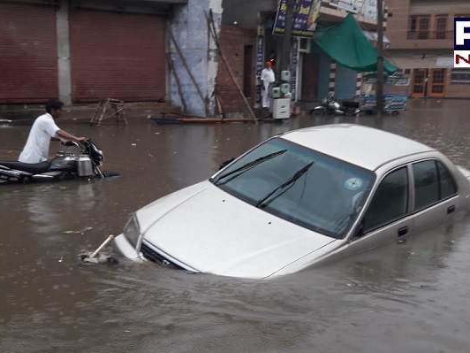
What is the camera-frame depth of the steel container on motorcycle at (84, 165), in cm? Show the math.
Edge pixels: (85, 154), (85, 176)
Real size across the view ~ 32.5 cm
Apparent size = 176 - 154 = 22 px
Focal length ~ 600 px
Depth = focal length * real size / apparent size = 600 * 32.5 / 22 = 886.4 cm
